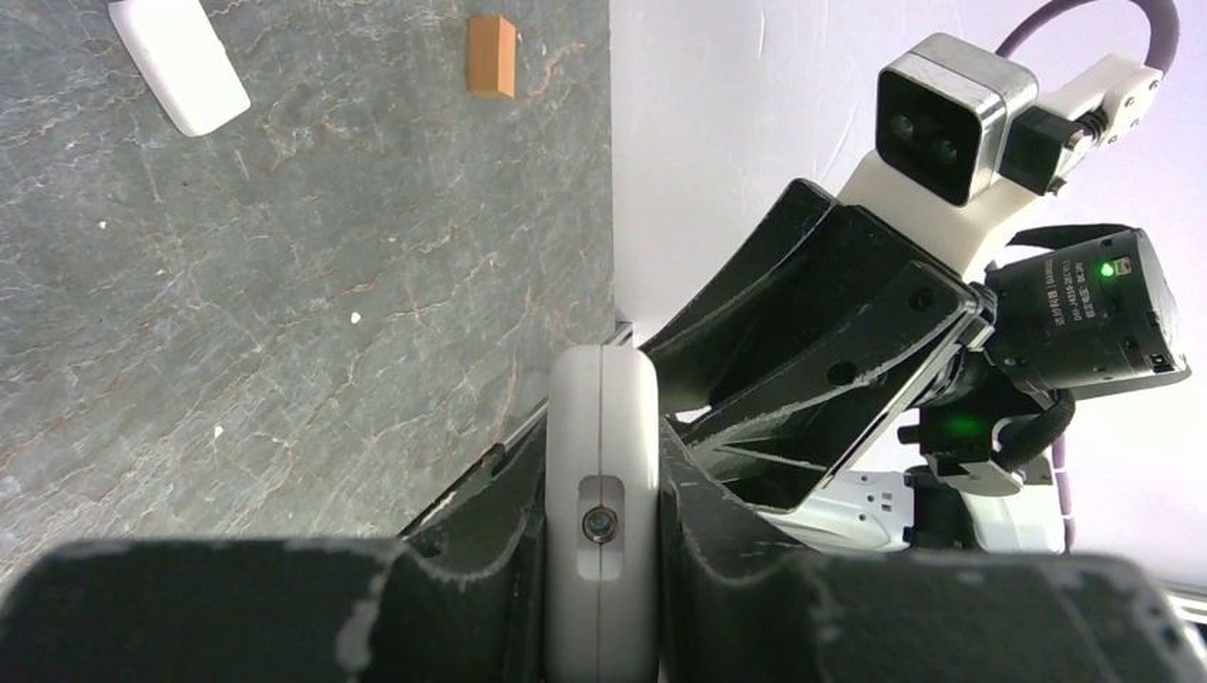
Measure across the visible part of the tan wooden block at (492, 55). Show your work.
Physical span ≈ 3.4 cm
Edges: (467, 54), (515, 57)
Apparent span = √((515 − 467)² + (57 − 54)²) = 48 px
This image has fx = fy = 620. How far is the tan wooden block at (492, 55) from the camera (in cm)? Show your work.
Depth = focal length × physical span / apparent span = 620 × 3.4 / 48 = 43.9 cm
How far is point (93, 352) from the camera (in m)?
0.219
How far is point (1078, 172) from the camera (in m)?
0.656
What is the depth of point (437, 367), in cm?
42.9
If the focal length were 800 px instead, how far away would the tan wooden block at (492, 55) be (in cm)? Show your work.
Depth = focal length × physical span / apparent span = 800 × 3.4 / 48 = 56.7 cm
